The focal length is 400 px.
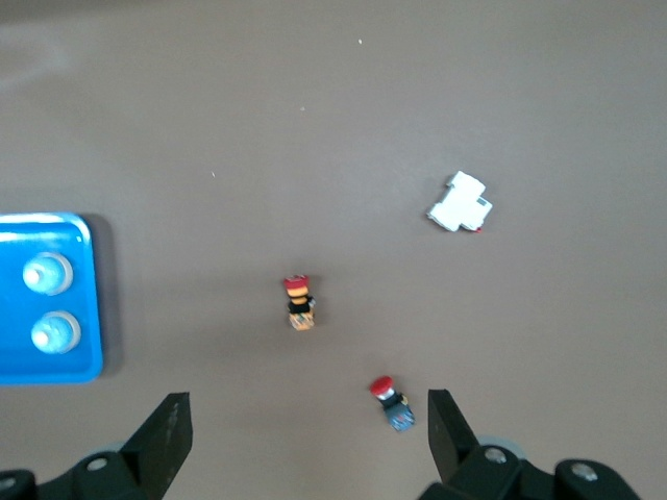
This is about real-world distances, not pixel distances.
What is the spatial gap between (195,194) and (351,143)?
0.823ft

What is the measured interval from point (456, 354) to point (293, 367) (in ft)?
0.838

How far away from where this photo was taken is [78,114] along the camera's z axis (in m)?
0.614

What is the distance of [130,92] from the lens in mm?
608

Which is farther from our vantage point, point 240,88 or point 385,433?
point 385,433

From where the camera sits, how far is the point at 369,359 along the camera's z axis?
2.063ft

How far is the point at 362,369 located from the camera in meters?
0.631

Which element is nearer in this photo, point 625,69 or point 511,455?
point 511,455

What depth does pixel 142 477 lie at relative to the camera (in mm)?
112

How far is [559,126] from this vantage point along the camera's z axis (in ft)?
1.913

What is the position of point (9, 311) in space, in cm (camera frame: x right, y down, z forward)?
(-52.9, 9.8, 64.8)

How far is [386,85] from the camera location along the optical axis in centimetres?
59.0

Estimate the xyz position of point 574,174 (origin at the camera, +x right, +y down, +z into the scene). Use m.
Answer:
(0.351, -0.114, 0.588)

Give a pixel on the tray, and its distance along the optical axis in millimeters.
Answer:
(42, 369), 645 millimeters

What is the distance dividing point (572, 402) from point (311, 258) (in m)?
0.463

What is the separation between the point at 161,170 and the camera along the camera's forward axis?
24.29 inches

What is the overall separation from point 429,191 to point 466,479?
53.8 cm
